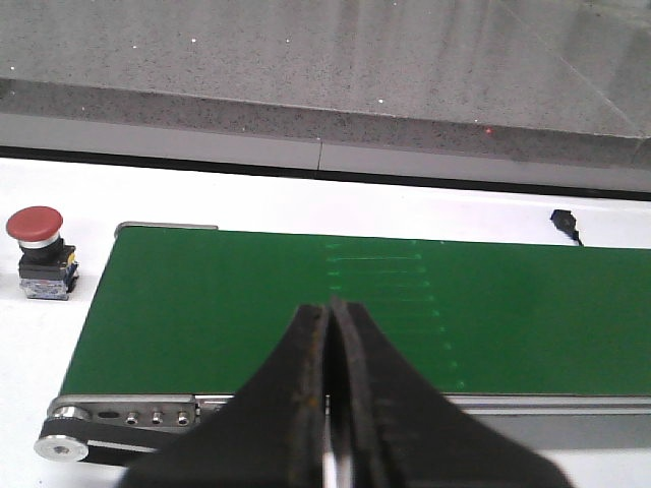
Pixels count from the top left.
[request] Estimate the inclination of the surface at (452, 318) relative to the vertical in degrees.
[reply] 89 deg
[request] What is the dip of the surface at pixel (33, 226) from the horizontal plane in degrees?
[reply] 4 deg
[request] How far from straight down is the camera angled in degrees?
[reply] 48 deg
